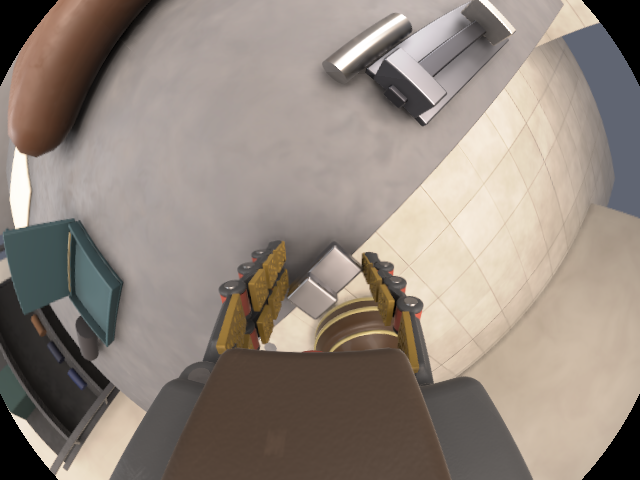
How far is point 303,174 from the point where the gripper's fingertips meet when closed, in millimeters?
81

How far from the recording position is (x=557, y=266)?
0.981 meters

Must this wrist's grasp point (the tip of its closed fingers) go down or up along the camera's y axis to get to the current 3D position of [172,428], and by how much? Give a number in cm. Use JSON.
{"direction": "down", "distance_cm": 1.6}

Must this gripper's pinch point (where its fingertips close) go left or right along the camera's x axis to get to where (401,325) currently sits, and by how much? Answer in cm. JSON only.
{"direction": "right", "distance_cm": 3.5}

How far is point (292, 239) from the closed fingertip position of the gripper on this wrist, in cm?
4.2

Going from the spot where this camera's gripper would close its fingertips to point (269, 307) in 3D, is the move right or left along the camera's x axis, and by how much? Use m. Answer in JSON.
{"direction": "left", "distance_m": 0.035}

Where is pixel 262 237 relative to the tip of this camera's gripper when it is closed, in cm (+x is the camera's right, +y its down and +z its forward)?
(-5.4, -2.8, 1.8)

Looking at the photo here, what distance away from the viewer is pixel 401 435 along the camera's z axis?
0.015 m

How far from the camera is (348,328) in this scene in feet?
2.899

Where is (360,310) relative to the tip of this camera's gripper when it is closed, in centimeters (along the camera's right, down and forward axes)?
(18.1, 29.5, 76.0)

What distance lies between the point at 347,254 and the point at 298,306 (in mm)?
59

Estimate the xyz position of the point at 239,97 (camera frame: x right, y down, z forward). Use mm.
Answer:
(-70, -124, 149)

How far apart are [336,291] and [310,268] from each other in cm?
3.0

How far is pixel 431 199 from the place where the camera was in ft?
2.919

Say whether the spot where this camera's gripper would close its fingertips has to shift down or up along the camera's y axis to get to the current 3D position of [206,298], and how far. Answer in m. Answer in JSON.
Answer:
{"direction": "down", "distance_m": 0.038}

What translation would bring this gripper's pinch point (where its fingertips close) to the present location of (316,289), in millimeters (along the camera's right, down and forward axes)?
(-6, 13, -2)

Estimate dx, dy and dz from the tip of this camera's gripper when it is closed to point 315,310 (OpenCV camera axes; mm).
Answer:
(-7, 33, 4)

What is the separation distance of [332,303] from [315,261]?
3.7 centimetres

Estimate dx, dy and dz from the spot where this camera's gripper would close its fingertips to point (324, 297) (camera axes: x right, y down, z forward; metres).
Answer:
(0.000, 0.020, 0.001)

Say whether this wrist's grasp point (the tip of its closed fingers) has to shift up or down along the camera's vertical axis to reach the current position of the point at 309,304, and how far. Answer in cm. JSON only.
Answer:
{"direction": "down", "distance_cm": 2.7}
